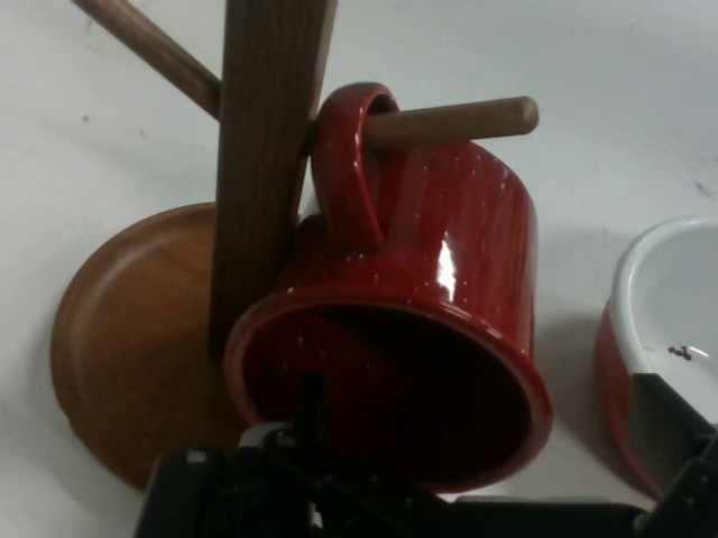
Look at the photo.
Input: How far into the scene is the surface at <14, 25>, counting from the camera?
A. 57.1 centimetres
B. 40.2 centimetres
Output: B.
Input: Range to the surface at <447, 229>?
A. 20.0 centimetres
B. 10.0 centimetres
Output: A.
Input: What's the distance from my viewpoint to the surface at <148, 435>?
A. 44.4 centimetres
B. 26.5 centimetres
Output: B.
Input: From this vantage point, how far off is the surface at <442, 62>?
A. 86.0 centimetres
B. 26.0 centimetres
C. 47.3 centimetres
Output: C.
Input: depth from camera for the surface at <155, 359>
A. 6.9 centimetres
B. 11.1 centimetres
C. 17.7 centimetres
D. 28.3 centimetres
Output: D.
Input: Say the depth of the surface at <195, 418>.
A. 27.3 centimetres
B. 7.3 centimetres
C. 14.1 centimetres
Output: A.
